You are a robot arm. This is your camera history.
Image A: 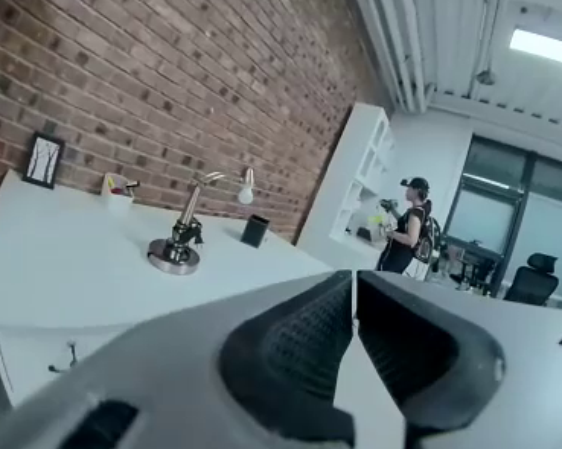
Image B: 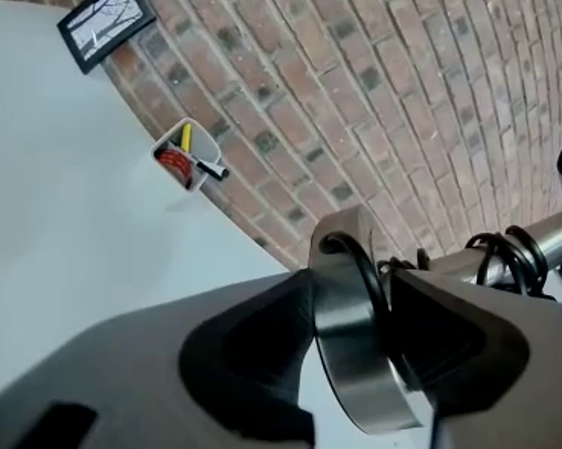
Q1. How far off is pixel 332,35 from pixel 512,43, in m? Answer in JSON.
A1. {"answer_m": 0.45}

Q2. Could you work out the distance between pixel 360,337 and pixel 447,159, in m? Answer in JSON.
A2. {"answer_m": 0.54}

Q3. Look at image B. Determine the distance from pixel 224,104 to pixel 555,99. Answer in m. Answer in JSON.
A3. {"answer_m": 0.92}

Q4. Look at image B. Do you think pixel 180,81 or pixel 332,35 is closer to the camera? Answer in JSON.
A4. {"answer": "pixel 332,35"}

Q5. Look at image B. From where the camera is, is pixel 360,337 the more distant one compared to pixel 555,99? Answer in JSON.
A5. {"answer": false}

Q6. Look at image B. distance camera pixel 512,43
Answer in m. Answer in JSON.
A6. {"answer_m": 0.24}

